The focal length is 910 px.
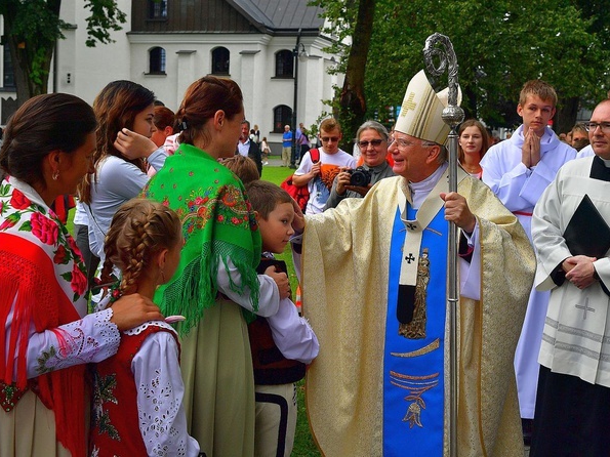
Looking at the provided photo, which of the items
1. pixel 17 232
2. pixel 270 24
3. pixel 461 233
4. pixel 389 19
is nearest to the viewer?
pixel 17 232

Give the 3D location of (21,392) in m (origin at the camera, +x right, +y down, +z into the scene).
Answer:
(-0.90, 0.52, 2.86)

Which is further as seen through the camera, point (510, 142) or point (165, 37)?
point (165, 37)

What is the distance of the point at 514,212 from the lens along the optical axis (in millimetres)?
6407

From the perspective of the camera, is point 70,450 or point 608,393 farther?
point 608,393

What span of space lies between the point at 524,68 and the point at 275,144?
30928 mm

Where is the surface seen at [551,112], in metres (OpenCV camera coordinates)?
(1.74, -0.82, 6.43)

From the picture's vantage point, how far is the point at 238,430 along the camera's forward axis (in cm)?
370

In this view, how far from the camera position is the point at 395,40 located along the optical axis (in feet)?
77.3

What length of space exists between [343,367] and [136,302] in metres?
1.93

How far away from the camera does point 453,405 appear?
431 centimetres

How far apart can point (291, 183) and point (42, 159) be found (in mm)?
6037

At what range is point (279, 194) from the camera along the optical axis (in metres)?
3.95

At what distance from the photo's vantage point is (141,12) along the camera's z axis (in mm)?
53670

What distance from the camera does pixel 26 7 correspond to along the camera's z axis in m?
26.0

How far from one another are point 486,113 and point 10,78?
111ft

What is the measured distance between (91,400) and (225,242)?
82cm

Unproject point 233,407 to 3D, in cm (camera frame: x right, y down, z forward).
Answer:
(-29, 73, 368)

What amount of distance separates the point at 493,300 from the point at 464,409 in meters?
0.57

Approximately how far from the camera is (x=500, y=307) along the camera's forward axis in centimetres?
456

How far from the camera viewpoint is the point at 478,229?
4464 mm

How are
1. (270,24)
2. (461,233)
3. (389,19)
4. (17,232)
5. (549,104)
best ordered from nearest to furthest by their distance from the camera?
(17,232) → (461,233) → (549,104) → (389,19) → (270,24)

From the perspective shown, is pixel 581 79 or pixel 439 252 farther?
pixel 581 79
